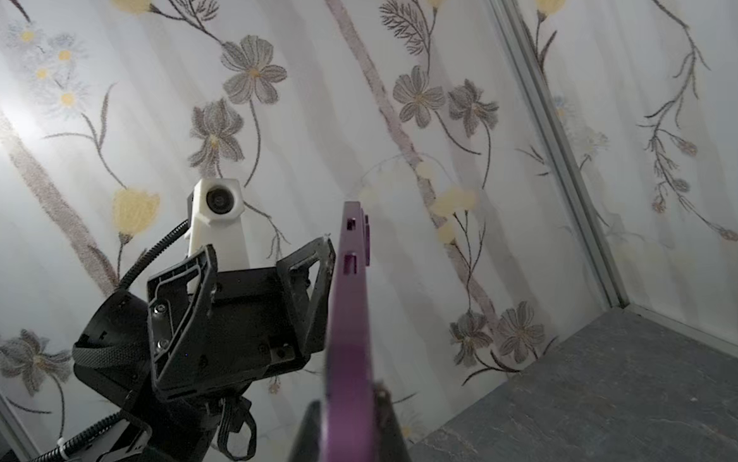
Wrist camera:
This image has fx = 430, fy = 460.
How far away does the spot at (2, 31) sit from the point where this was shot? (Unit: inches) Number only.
23.0

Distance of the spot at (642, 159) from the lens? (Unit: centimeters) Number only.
69.2

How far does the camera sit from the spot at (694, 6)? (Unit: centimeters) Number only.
50.6

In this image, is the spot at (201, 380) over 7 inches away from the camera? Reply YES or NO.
YES

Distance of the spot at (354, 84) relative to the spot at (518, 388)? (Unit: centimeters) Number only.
58.3

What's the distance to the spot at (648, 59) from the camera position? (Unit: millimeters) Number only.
594

